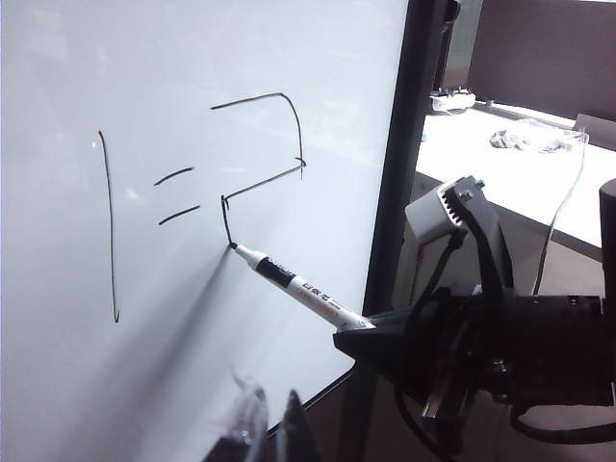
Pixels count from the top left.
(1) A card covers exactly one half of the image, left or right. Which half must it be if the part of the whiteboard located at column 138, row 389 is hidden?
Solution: left
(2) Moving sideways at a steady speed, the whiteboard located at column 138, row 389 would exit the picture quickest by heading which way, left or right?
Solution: left
